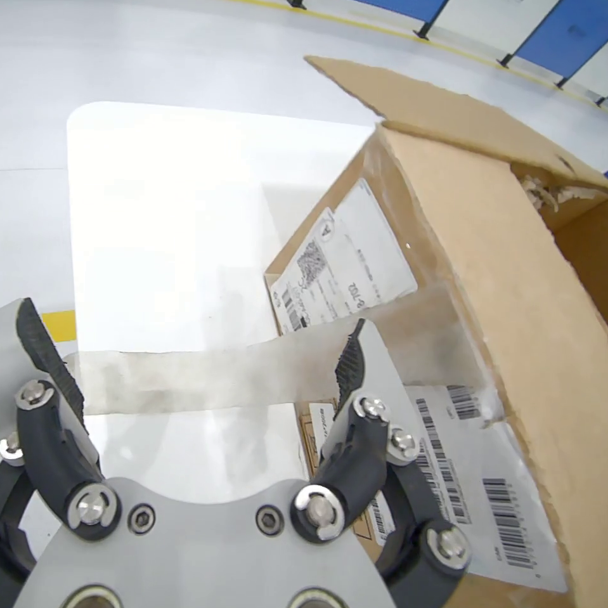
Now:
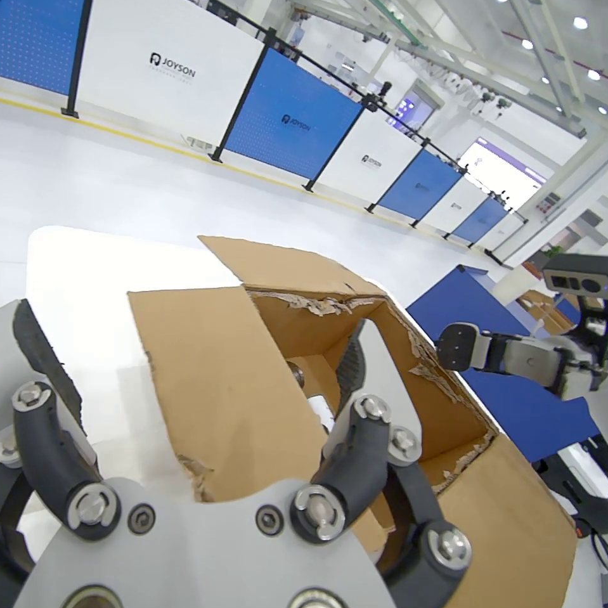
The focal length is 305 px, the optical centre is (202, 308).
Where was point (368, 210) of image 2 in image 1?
[501, 64]
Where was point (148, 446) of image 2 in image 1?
[242, 407]
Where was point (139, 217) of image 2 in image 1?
[206, 96]
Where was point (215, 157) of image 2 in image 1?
[297, 2]
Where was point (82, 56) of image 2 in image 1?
out of view
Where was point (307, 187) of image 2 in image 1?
[420, 34]
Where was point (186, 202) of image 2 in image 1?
[262, 69]
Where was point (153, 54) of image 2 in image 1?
out of view
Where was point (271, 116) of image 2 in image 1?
out of view
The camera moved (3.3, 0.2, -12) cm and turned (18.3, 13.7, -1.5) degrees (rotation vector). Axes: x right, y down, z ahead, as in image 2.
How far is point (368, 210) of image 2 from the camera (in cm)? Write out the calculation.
In image 1: (501, 64)
Lens distortion: too large to triangulate
Estimated depth ≈ 451.0 cm
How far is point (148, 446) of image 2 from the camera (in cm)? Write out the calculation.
In image 1: (242, 407)
Lens distortion: small
Corrected for the turn = (242, 407) rotated by (-18.3, -13.7, 1.5) degrees = (164, 532)
Shift in y = 532 - 446 = 86 px
Pixels from centre = 532 - 308 = 224 px
Depth = (focal length * move down - pixels from centre * move ahead) / shift = (305 * 0.2 - 224 * (-12)) / 86 = (61 - (-2688)) / 86 = 2749 / 86 = 32.0 cm
